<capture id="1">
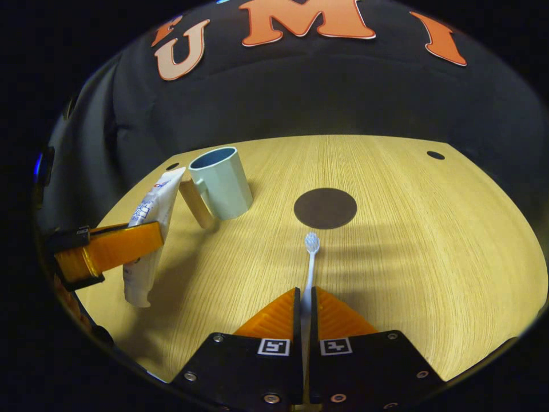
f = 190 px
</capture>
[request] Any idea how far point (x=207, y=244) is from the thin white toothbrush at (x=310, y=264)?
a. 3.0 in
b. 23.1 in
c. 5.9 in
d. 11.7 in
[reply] c.
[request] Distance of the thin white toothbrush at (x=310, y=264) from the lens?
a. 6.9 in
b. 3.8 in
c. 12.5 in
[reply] a.
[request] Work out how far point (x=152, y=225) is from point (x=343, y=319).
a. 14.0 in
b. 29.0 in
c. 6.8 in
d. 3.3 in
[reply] c.
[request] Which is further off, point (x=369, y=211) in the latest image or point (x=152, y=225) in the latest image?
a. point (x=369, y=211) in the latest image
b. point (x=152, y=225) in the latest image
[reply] a.
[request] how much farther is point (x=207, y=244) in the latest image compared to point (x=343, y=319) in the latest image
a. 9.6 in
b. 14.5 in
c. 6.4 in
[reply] c.
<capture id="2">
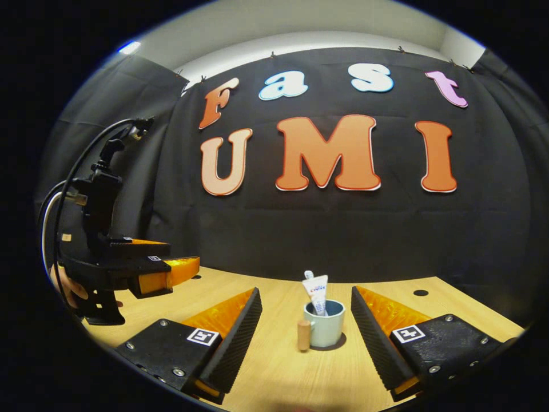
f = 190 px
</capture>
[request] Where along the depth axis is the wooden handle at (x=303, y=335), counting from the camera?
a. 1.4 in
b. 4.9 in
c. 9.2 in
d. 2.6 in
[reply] c.
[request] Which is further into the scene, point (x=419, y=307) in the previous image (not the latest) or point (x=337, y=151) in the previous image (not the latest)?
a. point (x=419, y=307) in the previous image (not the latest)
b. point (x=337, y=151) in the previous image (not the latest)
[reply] b.
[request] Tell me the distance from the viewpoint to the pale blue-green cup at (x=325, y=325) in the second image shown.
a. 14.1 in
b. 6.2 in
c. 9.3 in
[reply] c.
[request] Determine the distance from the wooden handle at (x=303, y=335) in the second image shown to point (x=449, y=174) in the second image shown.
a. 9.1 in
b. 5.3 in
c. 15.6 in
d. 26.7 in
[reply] d.
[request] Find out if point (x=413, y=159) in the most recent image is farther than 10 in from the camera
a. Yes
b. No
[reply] a.
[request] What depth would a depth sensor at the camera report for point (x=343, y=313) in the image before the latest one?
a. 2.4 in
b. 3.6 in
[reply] b.
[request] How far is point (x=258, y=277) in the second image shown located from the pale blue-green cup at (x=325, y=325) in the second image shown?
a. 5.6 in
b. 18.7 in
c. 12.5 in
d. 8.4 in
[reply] b.
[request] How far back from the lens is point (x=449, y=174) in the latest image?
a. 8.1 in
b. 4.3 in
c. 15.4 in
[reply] c.
